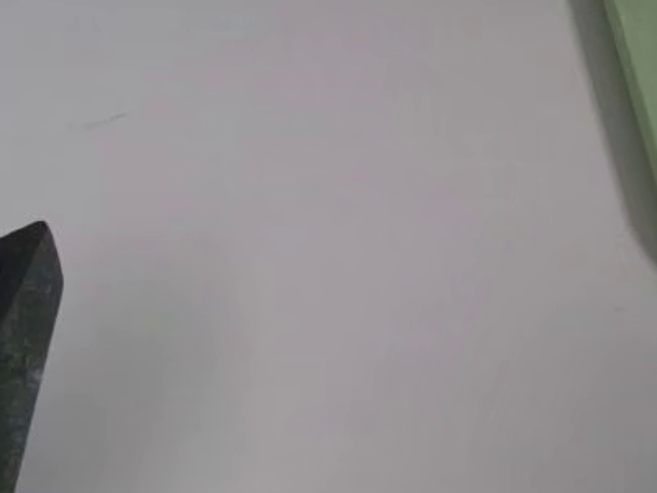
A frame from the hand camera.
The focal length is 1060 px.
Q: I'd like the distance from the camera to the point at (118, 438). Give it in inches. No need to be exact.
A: about 11 inches
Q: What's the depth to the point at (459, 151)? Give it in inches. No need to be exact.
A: about 12 inches
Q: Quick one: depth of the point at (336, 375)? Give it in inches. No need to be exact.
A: about 11 inches
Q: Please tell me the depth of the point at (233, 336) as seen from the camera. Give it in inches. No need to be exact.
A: about 11 inches
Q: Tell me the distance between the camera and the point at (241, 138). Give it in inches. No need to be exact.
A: about 12 inches
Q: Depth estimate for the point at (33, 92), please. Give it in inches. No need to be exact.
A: about 12 inches
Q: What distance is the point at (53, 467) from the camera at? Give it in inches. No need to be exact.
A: about 11 inches
